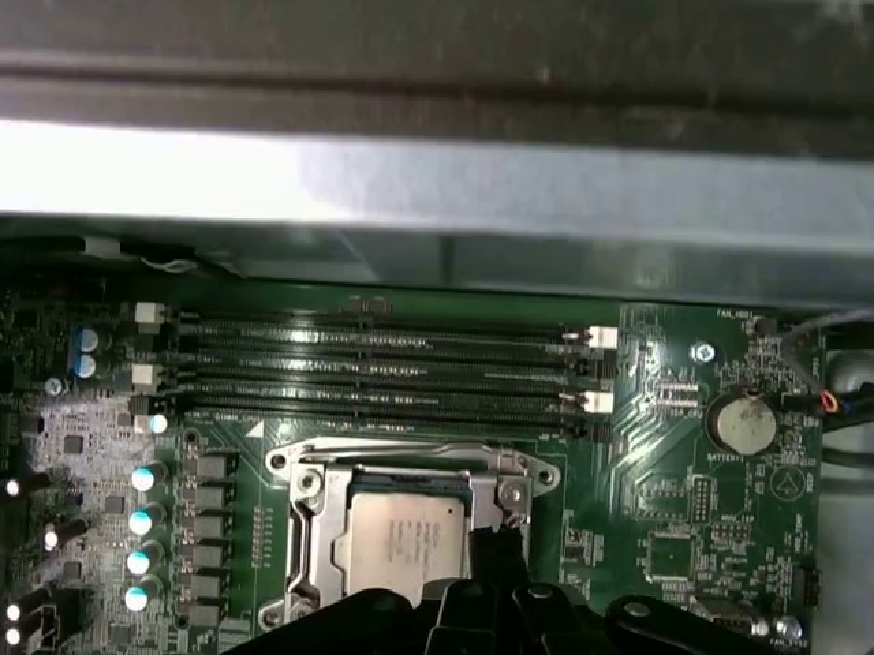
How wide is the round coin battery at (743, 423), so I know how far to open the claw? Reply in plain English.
About 2.3 centimeters, judging by the image.
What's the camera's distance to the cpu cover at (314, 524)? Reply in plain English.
Close to 18.5 centimeters.
